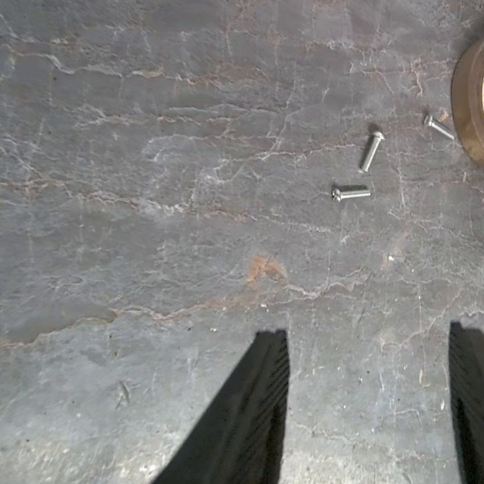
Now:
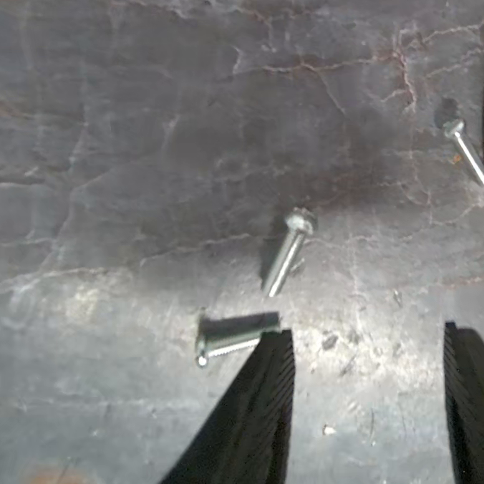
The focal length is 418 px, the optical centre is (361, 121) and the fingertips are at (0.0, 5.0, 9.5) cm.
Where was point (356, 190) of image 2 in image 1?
[399, 129]
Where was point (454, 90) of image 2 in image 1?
[437, 88]
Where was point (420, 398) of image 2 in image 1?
[434, 246]
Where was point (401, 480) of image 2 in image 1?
[427, 297]
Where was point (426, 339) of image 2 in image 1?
[434, 211]
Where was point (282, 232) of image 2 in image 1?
[371, 140]
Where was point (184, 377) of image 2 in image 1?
[325, 215]
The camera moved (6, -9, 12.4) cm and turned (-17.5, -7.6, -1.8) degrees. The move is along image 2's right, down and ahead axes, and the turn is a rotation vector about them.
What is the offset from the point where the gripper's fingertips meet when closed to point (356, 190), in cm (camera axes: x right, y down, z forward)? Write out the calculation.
Match in image 1: (399, 129)
Lens distortion: small
Without the rotation = (399, 129) rotated by (17.5, 7.6, 1.8) degrees = (461, -1)
Disparity in y = -1 - 190 = -191 px
Pixels from centre = -1 - 121 = -122 px
Depth = (focal length * move down - pixels from centre * move ahead) / disparity = (418 * (-9) - (-122) * 12.4) / (-191) = (-3762 - (-1512.8)) / (-191) = -2249.2 / (-191) = 11.8 cm
Right of the camera ≈ -0.1 cm
Down from the camera ≈ 1.8 cm
From the fingertips = (right, down, depth) - fingertips = (-0.1, 1.8, 11.8) - (0.0, 5.0, 9.5) = (-0.1, -3.2, 2.3) cm
If I closed now, would that point be between the fingertips? no
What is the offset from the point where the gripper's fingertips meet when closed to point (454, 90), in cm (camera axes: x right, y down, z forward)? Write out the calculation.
Match in image 1: (437, 88)
Lens distortion: small
Without the rotation = (437, 88) rotated by (17.5, 7.6, 1.8) degrees = (508, -48)
Disparity in y = -48 - 90 = -138 px
Pixels from centre = -48 - 121 = -169 px
Depth = (focal length * move down - pixels from centre * move ahead) / disparity = (418 * (-9) - (-169) * 12.4) / (-138) = (-3762 - (-2095.6)) / (-138) = -1666.4 / (-138) = 12.1 cm
Right of the camera = (x - centre x) * depth / focal length = (454 - 361) * 12.1 / 418 = 2.7 cm
Down from the camera = (y - centre y) * depth / focal length = (90 - 121) * 12.1 / 418 = -0.9 cm
From the fingertips = (right, down, depth) - fingertips = (2.7, -0.9, 12.1) - (0.0, 5.0, 9.5) = (2.7, -5.9, 2.6) cm
If I closed now, would that point be between the fingertips? no
